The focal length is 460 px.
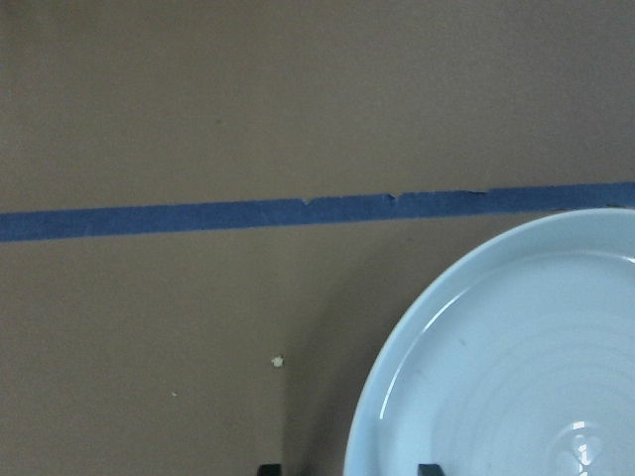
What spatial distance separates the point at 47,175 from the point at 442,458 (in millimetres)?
167

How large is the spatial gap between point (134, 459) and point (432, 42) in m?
0.183

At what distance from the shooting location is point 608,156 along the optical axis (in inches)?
7.06

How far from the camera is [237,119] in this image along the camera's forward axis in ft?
0.542

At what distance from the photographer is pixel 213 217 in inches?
6.37

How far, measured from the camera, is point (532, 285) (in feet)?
0.545

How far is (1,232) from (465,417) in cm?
17.1

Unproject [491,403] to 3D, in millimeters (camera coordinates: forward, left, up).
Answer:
(162, -61, -57)

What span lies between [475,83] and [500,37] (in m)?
0.022

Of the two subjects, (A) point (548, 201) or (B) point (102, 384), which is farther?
(A) point (548, 201)

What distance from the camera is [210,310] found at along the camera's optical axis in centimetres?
16.0

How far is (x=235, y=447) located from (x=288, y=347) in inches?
1.51

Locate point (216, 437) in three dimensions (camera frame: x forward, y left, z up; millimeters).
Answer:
(158, 35, -68)

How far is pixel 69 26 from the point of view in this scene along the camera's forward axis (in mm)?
161

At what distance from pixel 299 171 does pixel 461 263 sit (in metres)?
0.066

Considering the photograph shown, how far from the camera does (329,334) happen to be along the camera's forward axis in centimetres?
16.4

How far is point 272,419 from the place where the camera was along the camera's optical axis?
6.32 inches

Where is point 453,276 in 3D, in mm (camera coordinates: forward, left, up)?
(161, -47, -12)

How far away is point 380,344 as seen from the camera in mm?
165
